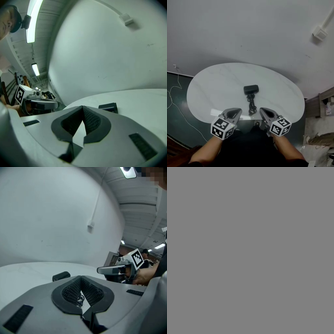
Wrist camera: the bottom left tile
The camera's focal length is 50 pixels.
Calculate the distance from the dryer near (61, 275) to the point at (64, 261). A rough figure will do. 32 centimeters.
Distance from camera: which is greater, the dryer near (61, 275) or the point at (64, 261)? The point at (64, 261).
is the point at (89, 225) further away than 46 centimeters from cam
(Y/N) Y.
